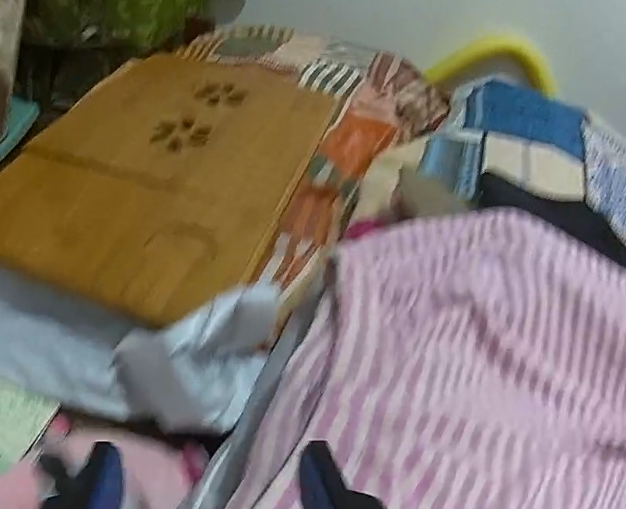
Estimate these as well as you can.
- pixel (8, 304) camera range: 44.1 centimetres
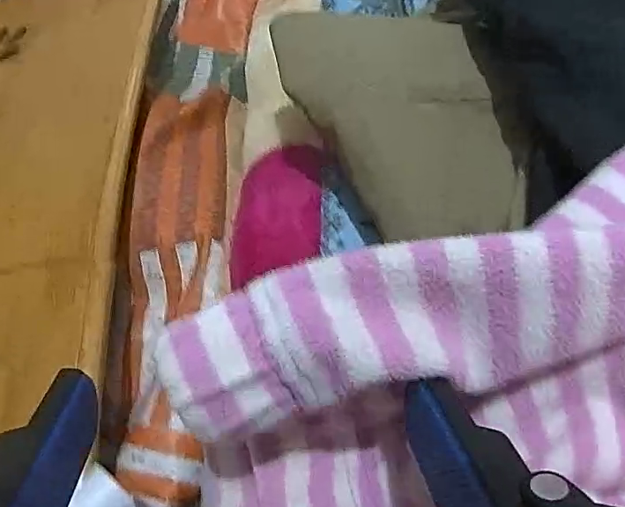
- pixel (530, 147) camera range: 18.6 centimetres
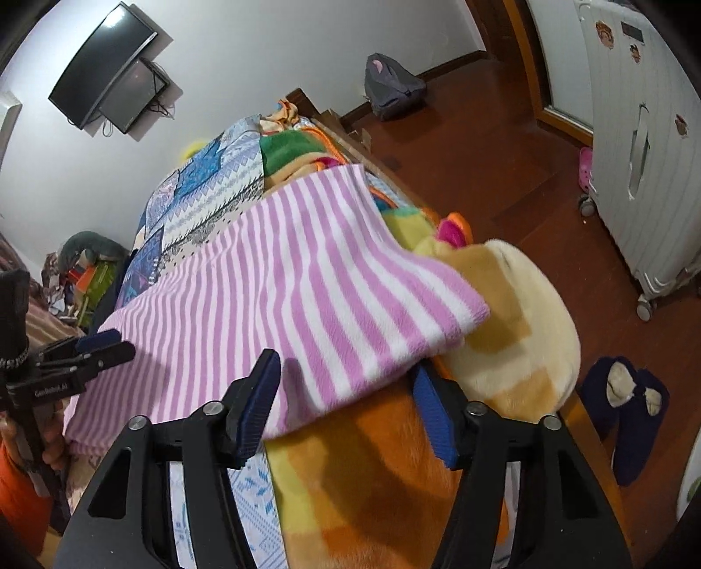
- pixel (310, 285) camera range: 15.9 centimetres
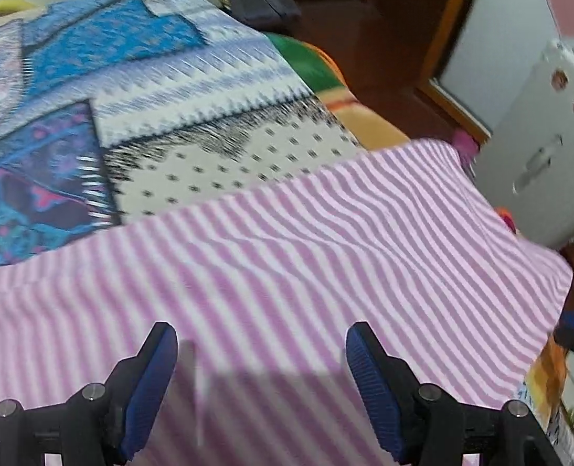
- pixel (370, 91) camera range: 116.4 centimetres
